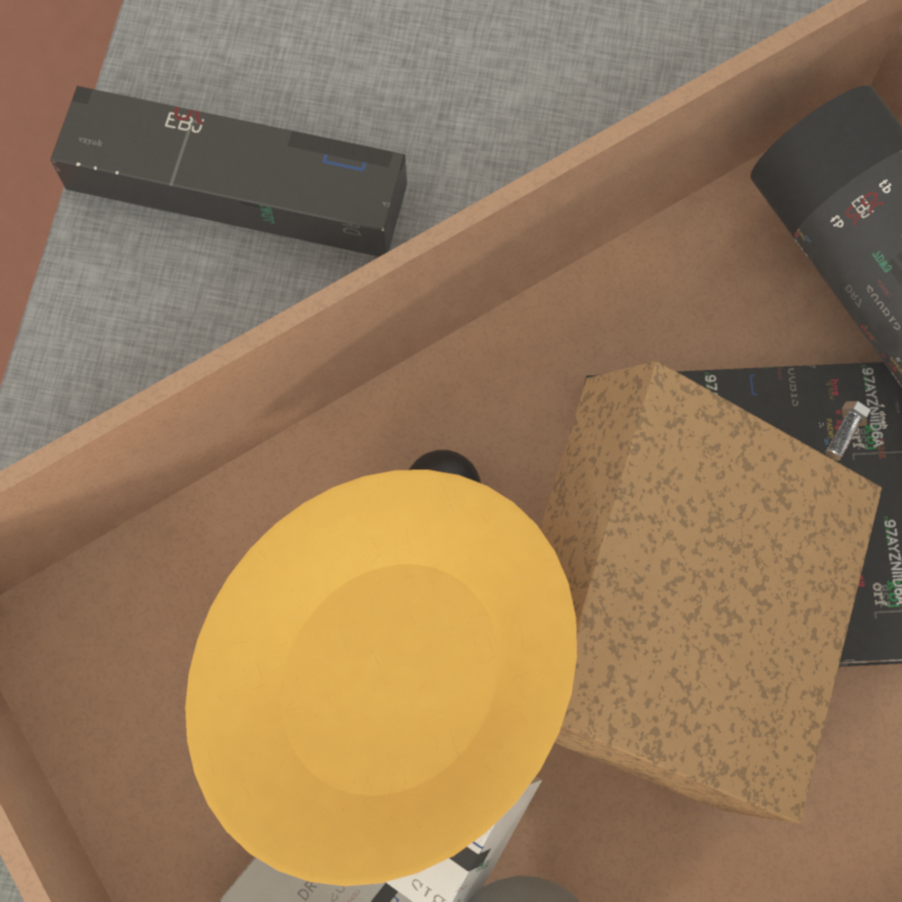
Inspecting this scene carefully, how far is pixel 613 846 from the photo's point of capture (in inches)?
28.27

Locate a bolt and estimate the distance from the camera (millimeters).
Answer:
[848, 427], 696 millimeters

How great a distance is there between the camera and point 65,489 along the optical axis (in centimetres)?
69.0

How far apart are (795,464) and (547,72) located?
0.999 ft

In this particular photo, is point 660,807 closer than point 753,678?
No

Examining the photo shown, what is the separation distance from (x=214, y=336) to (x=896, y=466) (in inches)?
14.62

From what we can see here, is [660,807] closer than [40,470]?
No

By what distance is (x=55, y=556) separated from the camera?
2.477 feet

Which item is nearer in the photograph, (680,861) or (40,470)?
(40,470)

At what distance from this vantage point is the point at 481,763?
59.7 centimetres

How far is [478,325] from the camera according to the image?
0.804m

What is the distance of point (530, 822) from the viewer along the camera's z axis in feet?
2.368

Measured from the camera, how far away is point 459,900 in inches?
25.25

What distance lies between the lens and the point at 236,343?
67.5 cm

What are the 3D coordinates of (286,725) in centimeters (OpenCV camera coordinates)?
(-7.3, 12.1, 64.8)

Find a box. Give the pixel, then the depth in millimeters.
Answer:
(704,589), 650 millimeters

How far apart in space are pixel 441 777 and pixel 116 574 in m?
0.241

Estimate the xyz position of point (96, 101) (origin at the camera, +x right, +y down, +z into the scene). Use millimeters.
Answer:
(-196, -193, 811)

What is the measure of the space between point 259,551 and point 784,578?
0.242m
